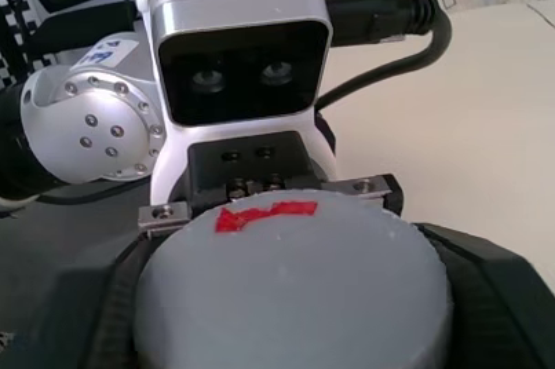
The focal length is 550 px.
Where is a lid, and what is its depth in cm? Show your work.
Pixel: (292, 328)
Endpoints: (137, 323), (448, 323)
Apparent size = 448 - 137 = 311 px
Physical size ~ 4.5 cm
Distance = focal length * physical size / apparent size = 550 * 4.5 / 311 = 8.0 cm
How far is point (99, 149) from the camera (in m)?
0.24
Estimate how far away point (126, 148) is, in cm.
23.6
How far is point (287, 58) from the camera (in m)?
0.14
